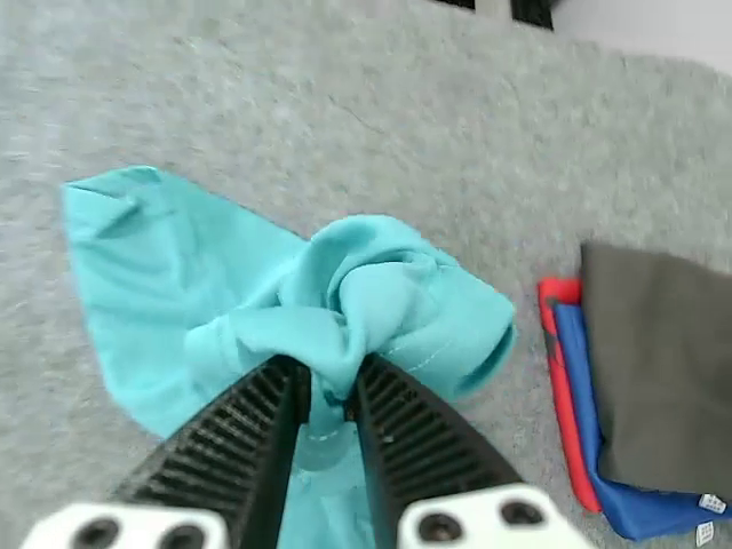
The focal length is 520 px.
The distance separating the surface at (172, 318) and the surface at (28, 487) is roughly 11.0 centimeters.
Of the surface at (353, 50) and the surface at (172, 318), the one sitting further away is the surface at (353, 50).
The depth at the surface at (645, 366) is 32.3 centimeters.
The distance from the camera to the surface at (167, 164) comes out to 32.3 centimeters.
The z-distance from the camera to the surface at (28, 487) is 26.4 centimeters.
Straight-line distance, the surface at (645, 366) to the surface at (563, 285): 7.0 centimeters.
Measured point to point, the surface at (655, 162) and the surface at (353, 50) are 26.3 centimeters apart.
